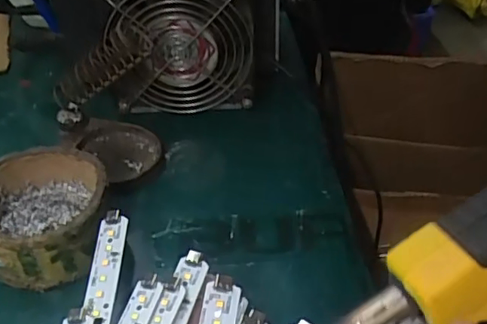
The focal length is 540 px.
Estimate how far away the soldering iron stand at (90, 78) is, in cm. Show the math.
Endpoints: (119, 43), (118, 183)
True size ~ 10.2 cm
Apparent size = sqrt((119 - 118)**2 + (183 - 43)**2) = 140 px
Depth = focal length * true size / apparent size = 540 * 10.2 / 140 = 39.3 cm
